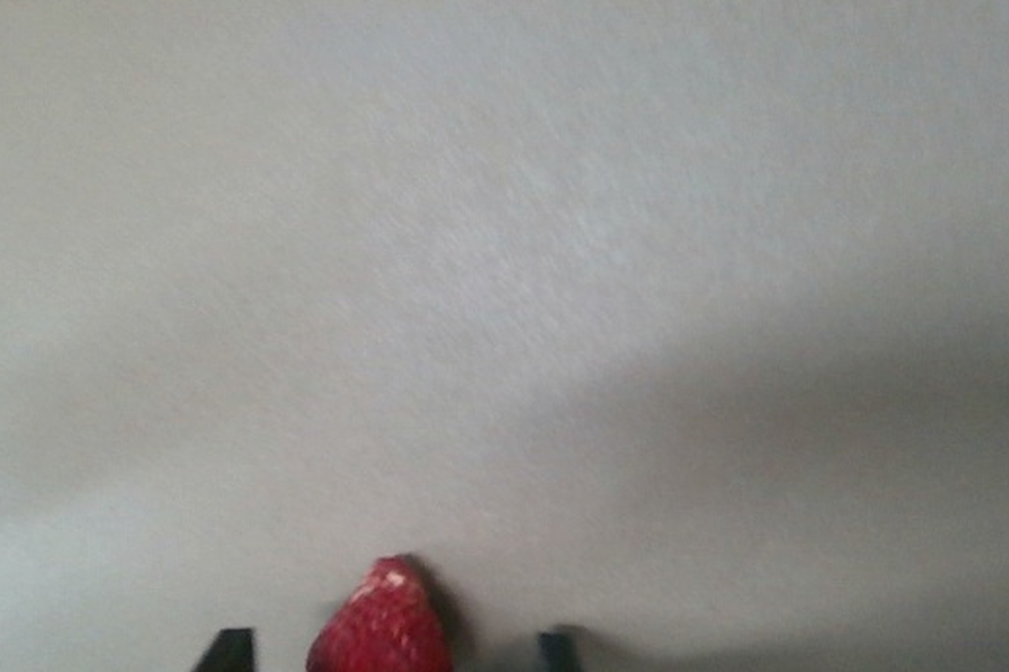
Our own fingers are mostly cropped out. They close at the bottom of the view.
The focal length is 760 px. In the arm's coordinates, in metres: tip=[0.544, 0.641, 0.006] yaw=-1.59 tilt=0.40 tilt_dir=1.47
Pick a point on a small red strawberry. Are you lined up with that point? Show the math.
Small red strawberry: pixel (376, 663)
Spot straight below the gripper: (399, 669)
Gap right in the image ≈ 0.002 m
Gap up in the image ≈ 0.008 m
Image right, in the arm's axes = (cos(yaw), sin(yaw)) = (cos(-1.59), sin(-1.59)) = (-0.019, -1.000)
Image up, in the arm's axes = (-sin(yaw), cos(yaw)) = (1.000, -0.019)
Move = gap right · image right + gap up · image up = 0.002 · (-0.019, -1.000) + 0.008 · (1.000, -0.019) = (0.008, -0.002) m
Goal = tip + move = (0.544, 0.641) + (0.008, -0.002) = (0.552, 0.639) m
Distance to move = √(0.008² + (-0.002)²) = 0.008 m
Lined up (within 0.02 m)? 0.008 < 0.02, so yes
